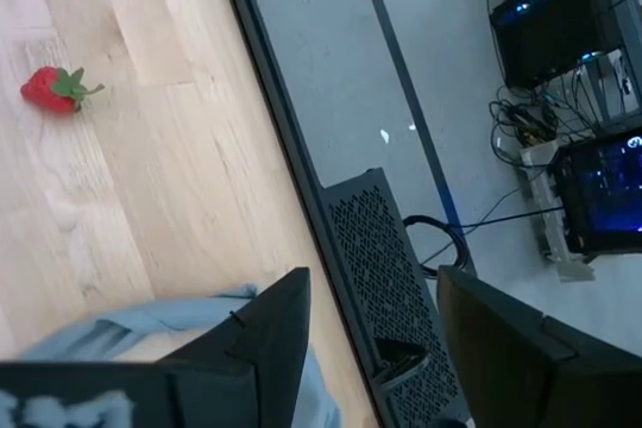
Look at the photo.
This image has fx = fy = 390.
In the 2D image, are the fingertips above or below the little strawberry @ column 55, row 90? below
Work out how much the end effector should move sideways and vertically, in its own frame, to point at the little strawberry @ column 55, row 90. 21.8 cm to the left; 4.4 cm up
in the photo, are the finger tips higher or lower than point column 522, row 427 higher
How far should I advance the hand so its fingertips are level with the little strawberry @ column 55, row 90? about 20.1 cm
